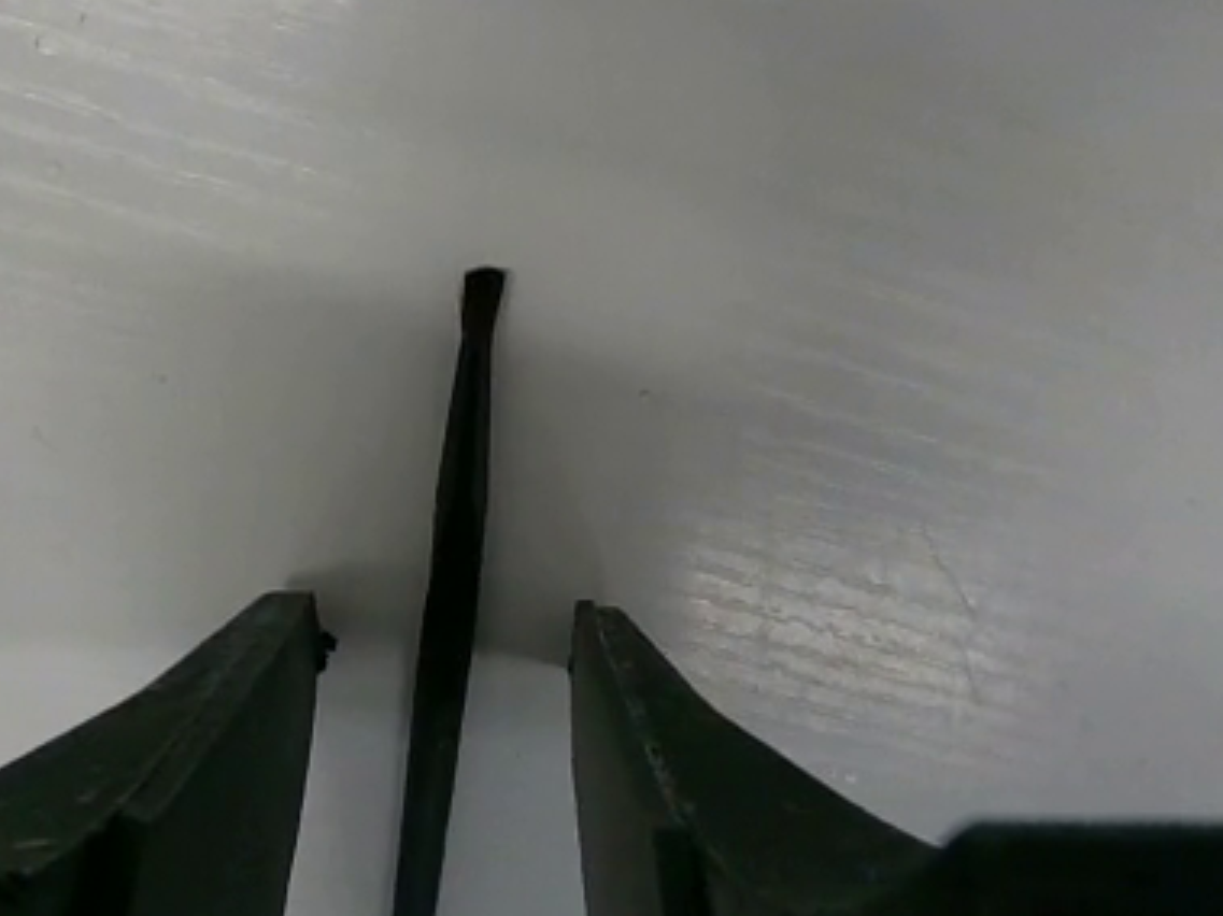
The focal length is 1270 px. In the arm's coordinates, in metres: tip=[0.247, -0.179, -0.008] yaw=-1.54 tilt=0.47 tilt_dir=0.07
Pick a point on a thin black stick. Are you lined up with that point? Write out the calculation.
Thin black stick: at (466, 449)
Where the gripper would land: (432, 627)
Offset right in the image ~ 0.005 m
Offset up in the image ~ 0.027 m
Image right, in the arm's axes = (cos(yaw), sin(yaw)) = (cos(-1.54), sin(-1.54)) = (0.031, -1.000)
Image up, in the arm's axes = (-sin(yaw), cos(yaw)) = (1.000, 0.031)
Move = offset right * image right + offset up * image up = 0.005 * (0.031, -1.000) + 0.027 * (1.000, 0.031) = (0.027, -0.004) m
New position = tip + move = (0.247, -0.179) + (0.027, -0.004) = (0.274, -0.183) m
Distance to move = sqrt(0.027**2 + (-0.004)**2) = 0.027 m
Lined up (within 0.02 m)? 0.027 >= 0.02, so no
